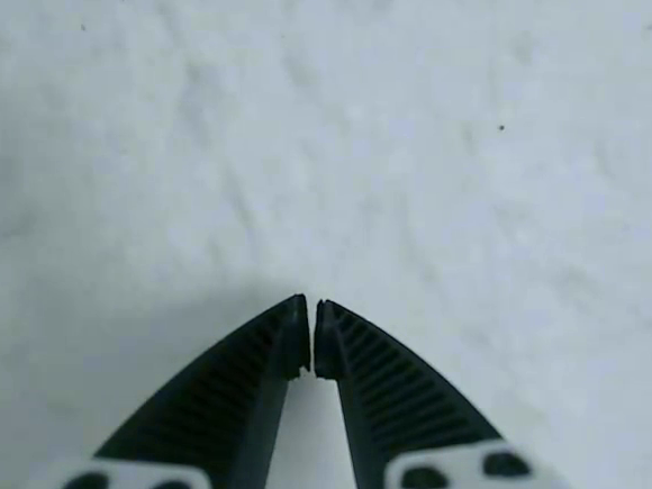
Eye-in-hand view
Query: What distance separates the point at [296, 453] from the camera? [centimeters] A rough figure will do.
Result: 13 centimeters
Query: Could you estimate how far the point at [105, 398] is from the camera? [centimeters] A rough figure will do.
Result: 13 centimeters
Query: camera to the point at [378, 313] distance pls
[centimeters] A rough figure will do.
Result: 14 centimeters
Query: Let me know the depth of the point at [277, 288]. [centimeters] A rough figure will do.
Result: 14 centimeters
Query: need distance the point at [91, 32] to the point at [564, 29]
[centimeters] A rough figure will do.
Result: 13 centimeters
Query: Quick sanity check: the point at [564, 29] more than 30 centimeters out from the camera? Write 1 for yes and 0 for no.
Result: 0
